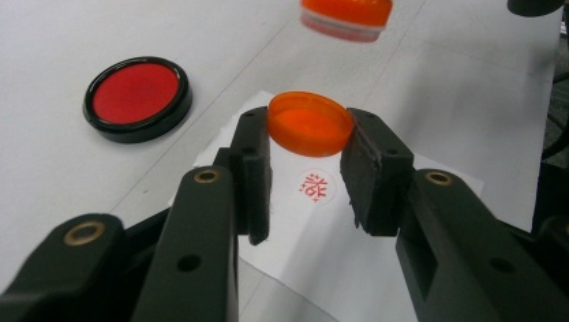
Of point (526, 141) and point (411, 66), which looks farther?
point (411, 66)

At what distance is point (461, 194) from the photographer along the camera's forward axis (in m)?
0.066

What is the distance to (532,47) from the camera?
23.1 cm

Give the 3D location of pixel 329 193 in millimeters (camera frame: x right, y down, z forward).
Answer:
(25, 18, 167)

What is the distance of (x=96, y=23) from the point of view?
0.849ft

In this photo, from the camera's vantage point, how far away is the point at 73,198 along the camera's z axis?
6.68 inches

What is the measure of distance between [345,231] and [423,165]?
64mm

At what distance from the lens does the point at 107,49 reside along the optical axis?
240 millimetres

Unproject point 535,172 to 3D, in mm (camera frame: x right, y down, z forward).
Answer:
(148, 7, 172)

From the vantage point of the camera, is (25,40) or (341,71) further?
(25,40)

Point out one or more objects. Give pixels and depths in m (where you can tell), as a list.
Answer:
- stamp [347,14]: 0.078 m
- shallow orange cap [310,123]

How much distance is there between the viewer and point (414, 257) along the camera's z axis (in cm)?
7.5

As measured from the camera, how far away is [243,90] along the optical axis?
21.2 centimetres

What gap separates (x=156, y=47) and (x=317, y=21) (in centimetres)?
20.2

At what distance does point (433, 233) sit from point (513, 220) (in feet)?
0.439

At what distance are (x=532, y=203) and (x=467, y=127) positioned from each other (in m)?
0.057

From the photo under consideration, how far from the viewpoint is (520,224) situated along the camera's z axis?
155 millimetres

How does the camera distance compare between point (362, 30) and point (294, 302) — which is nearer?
point (362, 30)
